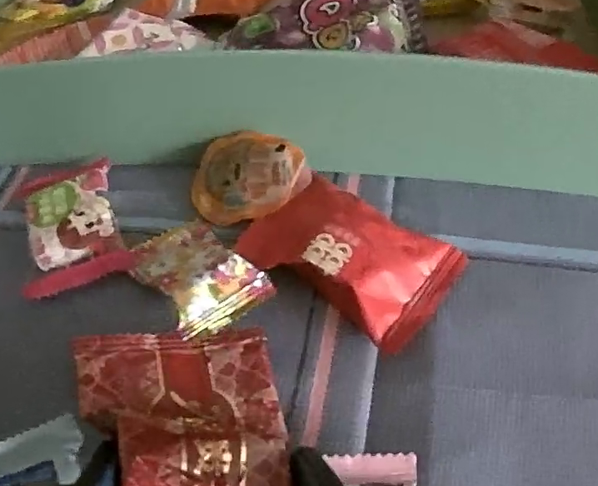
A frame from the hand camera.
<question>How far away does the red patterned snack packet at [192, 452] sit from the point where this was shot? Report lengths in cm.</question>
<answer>Relative to the camera, the red patterned snack packet at [192, 452] sits at a depth of 13 centimeters.</answer>
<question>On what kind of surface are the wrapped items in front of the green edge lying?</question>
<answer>They are lying on a greyish-blue fabric with pink and light blue stripes.</answer>
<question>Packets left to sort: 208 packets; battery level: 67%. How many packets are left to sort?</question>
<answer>208 packets</answer>
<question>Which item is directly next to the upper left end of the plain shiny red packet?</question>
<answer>The round orange-wrapped item</answer>
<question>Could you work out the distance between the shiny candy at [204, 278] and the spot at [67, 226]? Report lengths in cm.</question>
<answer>The estimated distance from the spot at [67, 226] to the shiny candy at [204, 278] is 6 centimeters.</answer>
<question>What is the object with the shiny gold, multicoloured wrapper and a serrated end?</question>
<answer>It appears to be a small wrapped candy or snack.</answer>
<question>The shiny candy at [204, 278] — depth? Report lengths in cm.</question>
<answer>The shiny candy at [204, 278] has a depth from the camera of 21 centimeters.</answer>
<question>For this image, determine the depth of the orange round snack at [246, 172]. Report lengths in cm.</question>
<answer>The distance between the lens and the orange round snack at [246, 172] is 23 centimeters.</answer>
